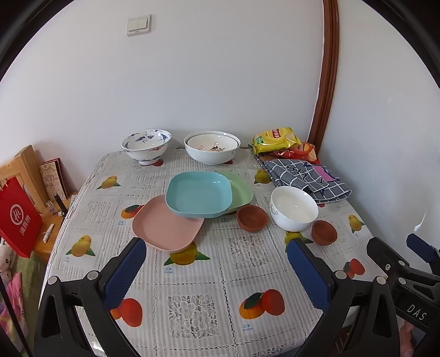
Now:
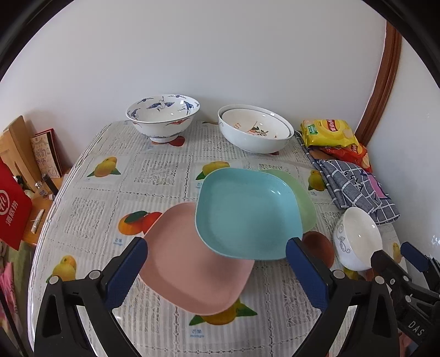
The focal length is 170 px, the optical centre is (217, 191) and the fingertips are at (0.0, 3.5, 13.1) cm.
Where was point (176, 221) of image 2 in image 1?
[157, 207]
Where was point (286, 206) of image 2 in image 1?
[223, 189]
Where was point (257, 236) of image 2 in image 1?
[204, 207]
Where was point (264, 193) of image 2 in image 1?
[210, 184]
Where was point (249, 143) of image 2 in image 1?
[206, 157]
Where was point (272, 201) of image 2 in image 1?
[215, 187]
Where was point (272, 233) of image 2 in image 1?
[214, 204]
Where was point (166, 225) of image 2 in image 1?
[150, 210]
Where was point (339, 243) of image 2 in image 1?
[271, 210]
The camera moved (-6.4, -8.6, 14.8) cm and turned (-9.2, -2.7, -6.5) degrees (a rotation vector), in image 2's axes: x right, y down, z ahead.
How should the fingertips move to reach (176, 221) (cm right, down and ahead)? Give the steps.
In image 1: (157, 207)
Lens distortion: small
Without the rotation = (157, 207) rotated by (9.2, 2.7, 6.5) degrees = (166, 173)
Shift in y = 173 − 221 = -48 px
Pixels from centre = 173 − 191 = -18 px
Depth = (focal length × move down − pixels from centre × move ahead) / shift = (170 × (-8.6) − (-18) × 14.8) / (-48) = (-1462 − (-266.4)) / (-48) = -1195.6 / (-48) = 24.9 cm
Right of the camera ≈ -6.1 cm
Down from the camera ≈ 4.6 cm
Offset = (right, down, depth) − fingertips = (-6.1, 4.6, 24.9) − (0.0, 3.5, 13.1) = (-6.1, 1.1, 11.8) cm
If I closed now, would that point be between the fingertips? no
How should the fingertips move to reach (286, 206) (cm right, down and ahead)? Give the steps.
In image 1: (223, 189)
Lens distortion: too large to triangulate
Estimated depth ≈ 23.6 cm
Right of the camera ≈ 10.2 cm
Down from the camera ≈ 2.3 cm
Offset = (right, down, depth) − fingertips = (10.2, 2.3, 23.6) − (0.0, 3.5, 13.1) = (10.2, -1.2, 10.5) cm
If I closed now, would that point be between the fingertips? no
